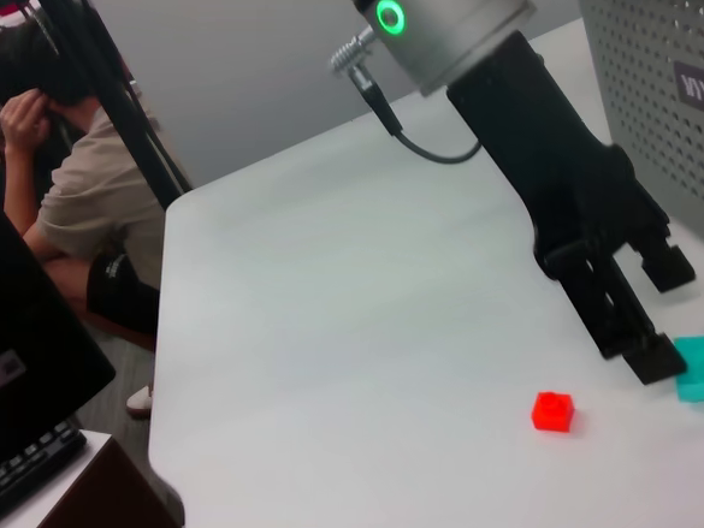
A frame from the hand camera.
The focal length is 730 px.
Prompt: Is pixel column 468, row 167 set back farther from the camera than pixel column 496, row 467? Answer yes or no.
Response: yes

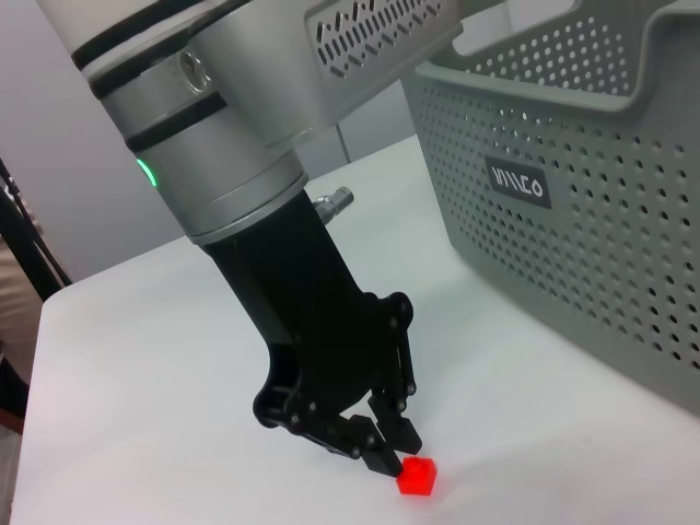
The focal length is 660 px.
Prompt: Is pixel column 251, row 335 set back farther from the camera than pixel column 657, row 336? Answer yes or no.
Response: yes

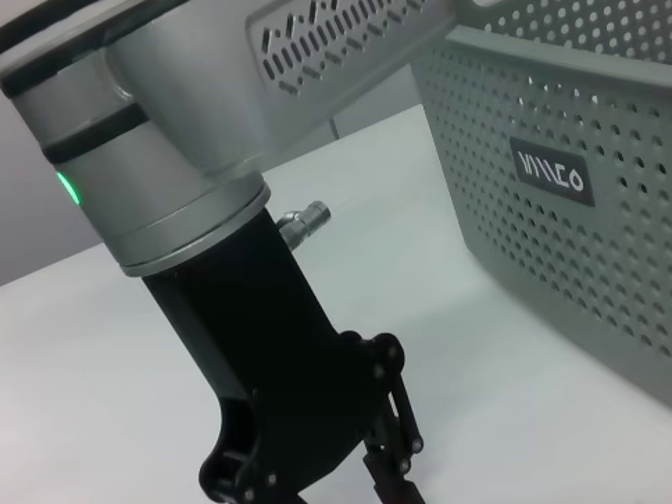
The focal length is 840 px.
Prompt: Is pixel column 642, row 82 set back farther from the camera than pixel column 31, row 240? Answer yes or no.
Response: no

